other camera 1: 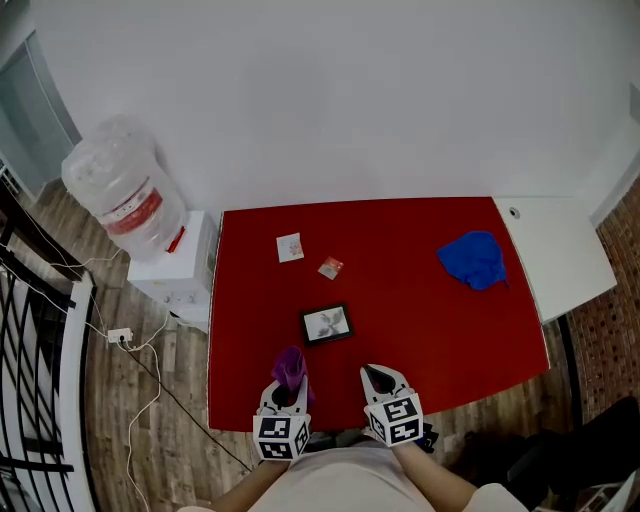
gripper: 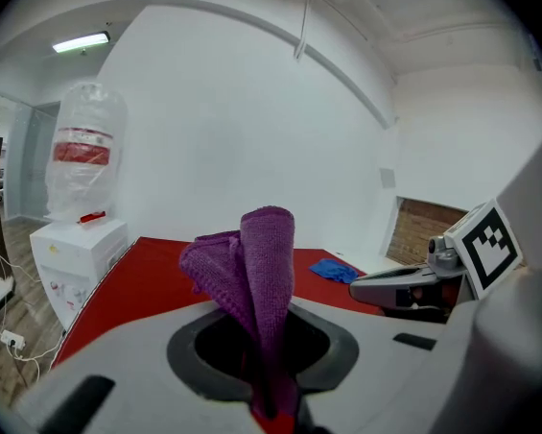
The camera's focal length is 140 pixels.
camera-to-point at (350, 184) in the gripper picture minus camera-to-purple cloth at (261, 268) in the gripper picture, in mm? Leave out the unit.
1030
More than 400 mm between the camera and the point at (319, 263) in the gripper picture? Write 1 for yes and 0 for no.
1
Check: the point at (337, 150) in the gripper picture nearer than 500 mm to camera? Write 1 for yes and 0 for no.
0
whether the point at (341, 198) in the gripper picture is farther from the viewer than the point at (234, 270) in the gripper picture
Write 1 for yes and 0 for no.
1
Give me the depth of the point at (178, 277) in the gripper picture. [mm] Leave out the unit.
383
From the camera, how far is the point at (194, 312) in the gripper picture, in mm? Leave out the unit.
63
